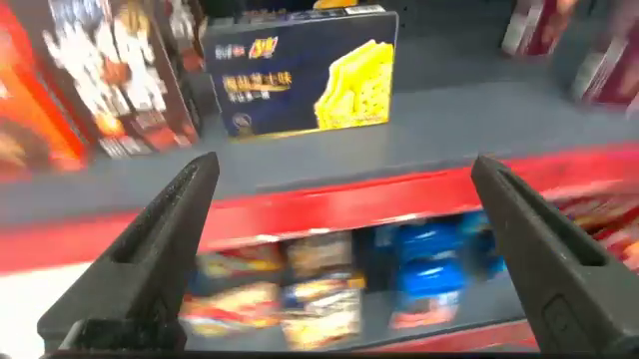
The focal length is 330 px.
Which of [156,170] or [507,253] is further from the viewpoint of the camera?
[156,170]

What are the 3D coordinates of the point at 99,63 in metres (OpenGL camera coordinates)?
(-0.167, 0.092, -0.246)

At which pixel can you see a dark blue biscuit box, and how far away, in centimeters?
[299, 69], 27.6 centimeters

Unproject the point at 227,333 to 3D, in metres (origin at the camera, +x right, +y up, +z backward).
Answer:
(-0.164, -0.268, -0.583)

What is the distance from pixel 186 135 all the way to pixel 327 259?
1.161 ft

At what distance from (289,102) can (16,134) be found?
232 mm

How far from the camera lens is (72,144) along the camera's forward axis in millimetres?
290

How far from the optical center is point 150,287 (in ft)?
0.240

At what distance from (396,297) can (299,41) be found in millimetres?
444

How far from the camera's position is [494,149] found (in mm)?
303

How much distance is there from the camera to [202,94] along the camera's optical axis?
1.230 ft

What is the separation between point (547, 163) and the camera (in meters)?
0.297

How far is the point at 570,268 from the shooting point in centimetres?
7.4

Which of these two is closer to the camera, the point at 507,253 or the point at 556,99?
the point at 507,253

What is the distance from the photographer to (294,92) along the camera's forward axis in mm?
289

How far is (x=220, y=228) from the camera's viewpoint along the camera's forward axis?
0.269 m

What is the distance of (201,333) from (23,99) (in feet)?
1.528

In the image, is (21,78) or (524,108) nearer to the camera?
(21,78)
